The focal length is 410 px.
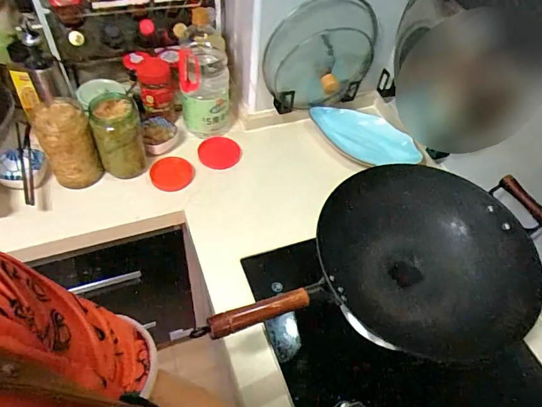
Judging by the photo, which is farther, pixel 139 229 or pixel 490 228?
pixel 139 229

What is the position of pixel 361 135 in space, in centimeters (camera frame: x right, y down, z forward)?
(22.4, -16.9, 101.5)

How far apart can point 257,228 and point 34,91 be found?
570mm

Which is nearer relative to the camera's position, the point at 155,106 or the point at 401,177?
the point at 401,177

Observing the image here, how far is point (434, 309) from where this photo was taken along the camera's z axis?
736 millimetres

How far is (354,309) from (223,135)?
1.709 ft

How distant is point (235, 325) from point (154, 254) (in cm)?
51.2

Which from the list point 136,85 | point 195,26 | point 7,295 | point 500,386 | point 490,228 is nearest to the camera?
point 7,295

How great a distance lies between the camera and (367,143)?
3.318ft

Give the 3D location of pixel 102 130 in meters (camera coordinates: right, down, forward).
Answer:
(-0.325, -0.142, 0.796)

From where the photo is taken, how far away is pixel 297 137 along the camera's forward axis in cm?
104.3

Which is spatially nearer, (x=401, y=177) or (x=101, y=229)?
(x=401, y=177)

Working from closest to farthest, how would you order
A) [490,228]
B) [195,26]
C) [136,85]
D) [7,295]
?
1. [7,295]
2. [490,228]
3. [195,26]
4. [136,85]

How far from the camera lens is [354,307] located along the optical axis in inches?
29.12

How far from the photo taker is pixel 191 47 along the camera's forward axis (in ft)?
2.946

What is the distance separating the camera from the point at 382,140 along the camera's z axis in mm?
992

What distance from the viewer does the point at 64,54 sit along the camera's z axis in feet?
3.207

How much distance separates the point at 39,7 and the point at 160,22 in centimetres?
26.3

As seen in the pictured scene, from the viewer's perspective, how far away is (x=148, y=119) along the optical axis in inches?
38.43

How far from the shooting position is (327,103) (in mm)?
1055

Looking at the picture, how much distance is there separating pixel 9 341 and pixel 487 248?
73.4cm

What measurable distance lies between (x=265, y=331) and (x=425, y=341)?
0.905ft

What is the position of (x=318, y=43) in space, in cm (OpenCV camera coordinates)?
(10.1, -33.8, 87.0)
